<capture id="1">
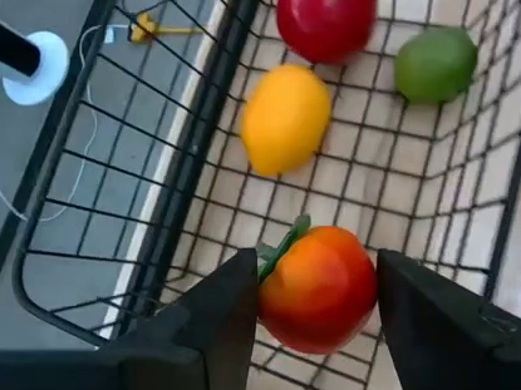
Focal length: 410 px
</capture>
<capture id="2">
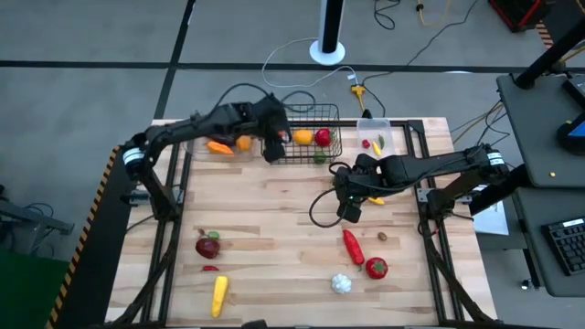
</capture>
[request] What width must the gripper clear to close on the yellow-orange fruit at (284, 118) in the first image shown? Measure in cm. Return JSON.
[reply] {"value_cm": 5.9}
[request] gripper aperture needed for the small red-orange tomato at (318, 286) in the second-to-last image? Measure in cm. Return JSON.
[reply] {"value_cm": 2.8}
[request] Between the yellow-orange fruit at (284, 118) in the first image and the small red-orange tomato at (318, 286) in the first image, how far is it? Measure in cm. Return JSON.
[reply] {"value_cm": 17.3}
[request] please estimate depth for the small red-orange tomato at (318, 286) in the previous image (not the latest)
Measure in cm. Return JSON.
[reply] {"value_cm": 10.1}
